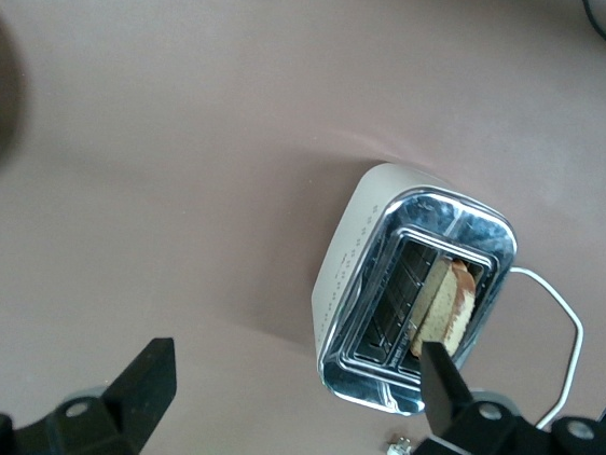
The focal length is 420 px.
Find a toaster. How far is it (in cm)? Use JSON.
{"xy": [404, 222], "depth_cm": 40.1}
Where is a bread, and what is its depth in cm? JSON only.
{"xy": [445, 301], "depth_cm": 40.0}
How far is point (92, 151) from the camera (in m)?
0.534
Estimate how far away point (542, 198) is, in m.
0.605
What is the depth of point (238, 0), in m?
0.510
